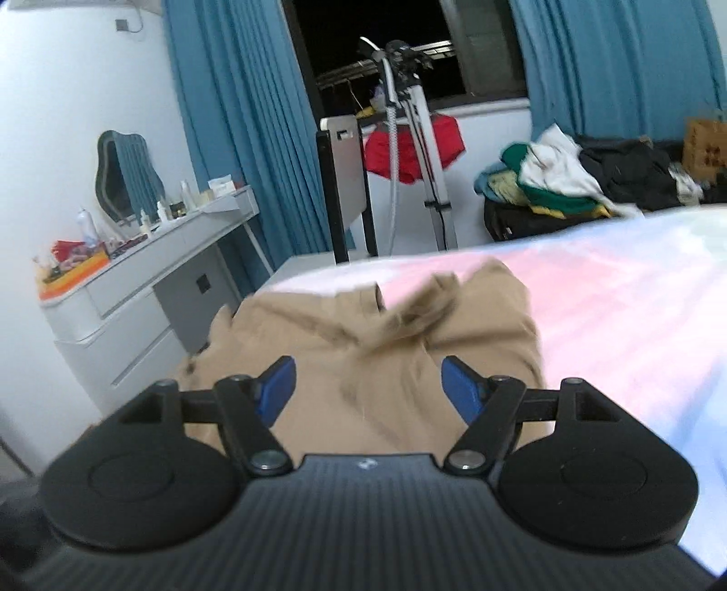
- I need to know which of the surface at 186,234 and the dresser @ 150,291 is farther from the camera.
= surface at 186,234
